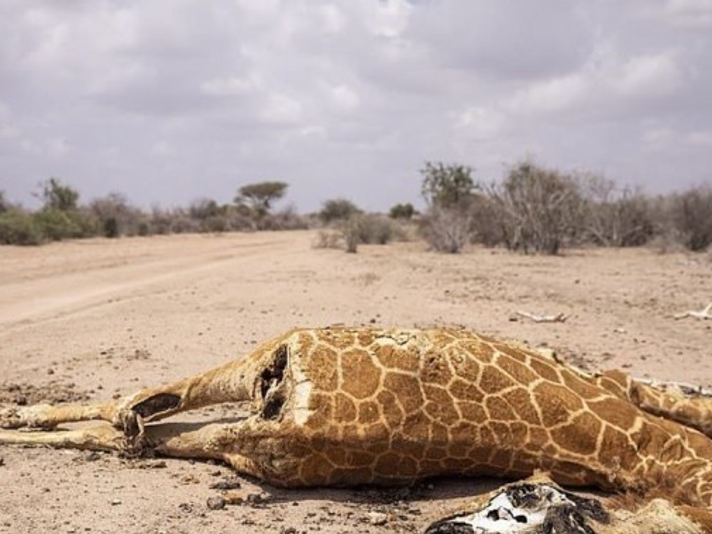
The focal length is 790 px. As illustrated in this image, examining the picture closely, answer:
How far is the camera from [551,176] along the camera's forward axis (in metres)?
24.3

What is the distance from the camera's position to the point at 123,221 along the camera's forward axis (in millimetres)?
36789

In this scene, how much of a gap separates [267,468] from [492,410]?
1295 mm

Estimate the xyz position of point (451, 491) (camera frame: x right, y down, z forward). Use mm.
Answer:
(545, 1277, 4472)

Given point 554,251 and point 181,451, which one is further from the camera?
point 554,251

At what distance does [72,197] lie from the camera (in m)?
39.7

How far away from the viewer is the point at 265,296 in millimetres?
11442

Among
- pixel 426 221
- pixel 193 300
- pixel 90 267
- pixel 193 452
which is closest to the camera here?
pixel 193 452

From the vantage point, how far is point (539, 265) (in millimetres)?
17860

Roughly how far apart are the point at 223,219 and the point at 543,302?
113 ft

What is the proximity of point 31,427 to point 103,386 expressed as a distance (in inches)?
55.1

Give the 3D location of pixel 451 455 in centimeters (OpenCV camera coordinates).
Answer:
(52, 102, 424)

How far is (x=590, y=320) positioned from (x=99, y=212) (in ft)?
104

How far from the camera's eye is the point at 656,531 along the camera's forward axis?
3480mm

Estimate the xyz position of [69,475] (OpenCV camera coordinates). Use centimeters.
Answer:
(-174, 127, 471)

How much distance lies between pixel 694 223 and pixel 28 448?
2330 cm

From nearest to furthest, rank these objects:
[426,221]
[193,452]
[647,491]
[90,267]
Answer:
[647,491] < [193,452] < [90,267] < [426,221]

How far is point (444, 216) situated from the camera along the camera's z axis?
23.9 metres

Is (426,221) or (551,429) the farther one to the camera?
(426,221)

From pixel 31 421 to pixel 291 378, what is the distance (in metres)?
2.26

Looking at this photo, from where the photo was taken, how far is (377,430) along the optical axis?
163 inches

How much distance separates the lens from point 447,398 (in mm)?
4225

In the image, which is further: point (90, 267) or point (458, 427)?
point (90, 267)
